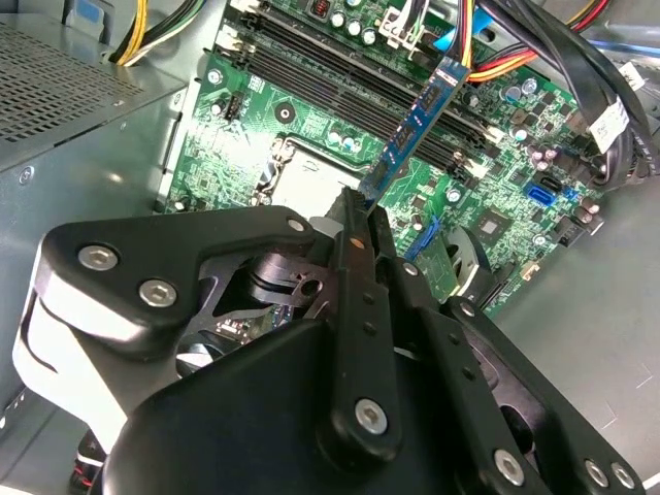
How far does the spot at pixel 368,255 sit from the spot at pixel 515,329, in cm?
Roughly 20.0 cm
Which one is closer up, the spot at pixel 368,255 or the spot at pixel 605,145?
The spot at pixel 368,255
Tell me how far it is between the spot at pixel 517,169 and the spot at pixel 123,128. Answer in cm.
Roughly 21.3 cm
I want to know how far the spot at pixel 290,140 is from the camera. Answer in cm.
Roughly 24.1 cm
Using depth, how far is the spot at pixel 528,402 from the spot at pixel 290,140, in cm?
Roughly 18.8 cm
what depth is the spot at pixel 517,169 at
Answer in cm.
Roughly 24.3 cm
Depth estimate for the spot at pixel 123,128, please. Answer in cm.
Roughly 17.8 cm
